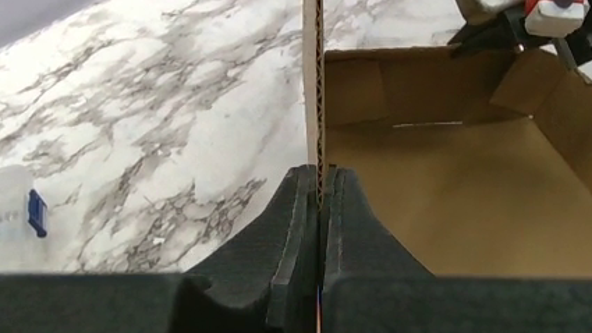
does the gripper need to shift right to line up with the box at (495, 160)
Yes
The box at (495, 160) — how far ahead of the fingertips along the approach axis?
15.9 centimetres
